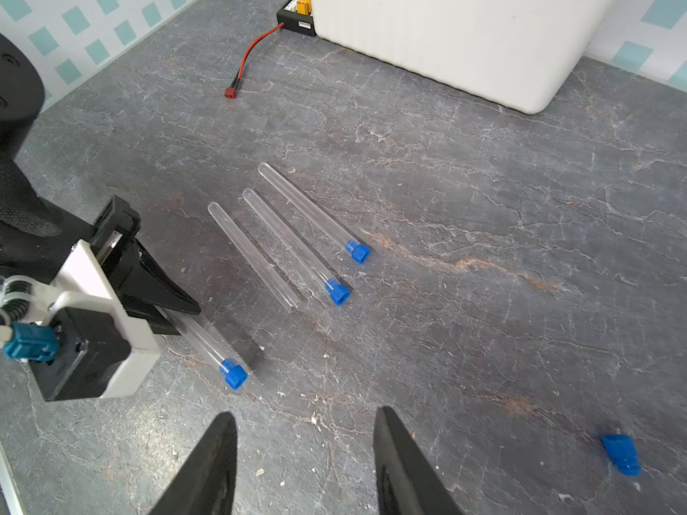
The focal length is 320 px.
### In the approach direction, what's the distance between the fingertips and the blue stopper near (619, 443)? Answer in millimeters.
About 78 millimeters.

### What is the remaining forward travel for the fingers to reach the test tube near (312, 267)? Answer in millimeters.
About 209 millimeters.

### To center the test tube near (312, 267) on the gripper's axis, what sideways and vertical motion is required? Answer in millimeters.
Right 10 millimeters and down 57 millimeters.

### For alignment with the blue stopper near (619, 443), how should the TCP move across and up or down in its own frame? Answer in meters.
Right 0.215 meters and down 0.112 meters.

